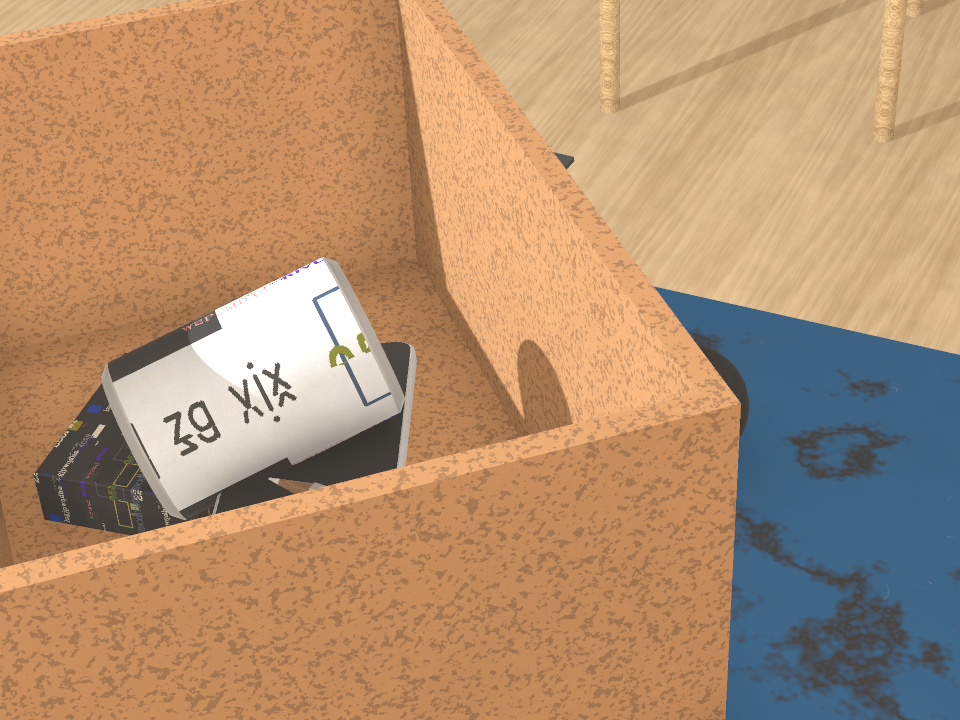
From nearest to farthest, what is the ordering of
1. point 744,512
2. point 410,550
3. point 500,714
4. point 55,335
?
point 410,550
point 500,714
point 744,512
point 55,335

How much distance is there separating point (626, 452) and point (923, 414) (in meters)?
0.314

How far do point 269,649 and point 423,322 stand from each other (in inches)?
14.21

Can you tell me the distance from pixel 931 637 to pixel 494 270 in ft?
0.828

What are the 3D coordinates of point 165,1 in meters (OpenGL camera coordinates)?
(-0.499, 0.569, -2.987)

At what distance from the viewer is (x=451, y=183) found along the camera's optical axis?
90.2cm

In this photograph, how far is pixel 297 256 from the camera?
0.989 m

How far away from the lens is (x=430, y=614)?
0.642 meters

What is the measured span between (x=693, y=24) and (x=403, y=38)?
6.499 ft

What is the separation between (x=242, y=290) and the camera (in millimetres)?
989

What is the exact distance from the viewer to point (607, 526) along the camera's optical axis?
0.646 m

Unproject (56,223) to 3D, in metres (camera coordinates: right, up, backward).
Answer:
(-0.210, 0.068, -0.931)

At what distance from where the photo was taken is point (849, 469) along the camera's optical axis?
869 millimetres

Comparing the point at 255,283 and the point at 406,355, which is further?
the point at 255,283

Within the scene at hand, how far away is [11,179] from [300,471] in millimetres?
235

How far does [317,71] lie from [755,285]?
142.0 cm

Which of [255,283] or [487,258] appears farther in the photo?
[255,283]

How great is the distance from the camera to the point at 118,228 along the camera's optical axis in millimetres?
944

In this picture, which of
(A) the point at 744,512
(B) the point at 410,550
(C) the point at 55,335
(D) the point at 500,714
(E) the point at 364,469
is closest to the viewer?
(B) the point at 410,550

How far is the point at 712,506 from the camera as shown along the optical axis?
658mm

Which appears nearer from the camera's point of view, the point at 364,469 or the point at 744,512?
the point at 364,469

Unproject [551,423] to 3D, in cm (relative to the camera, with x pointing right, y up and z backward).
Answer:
(3.2, -2.8, -82.9)

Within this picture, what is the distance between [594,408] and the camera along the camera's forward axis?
0.761m
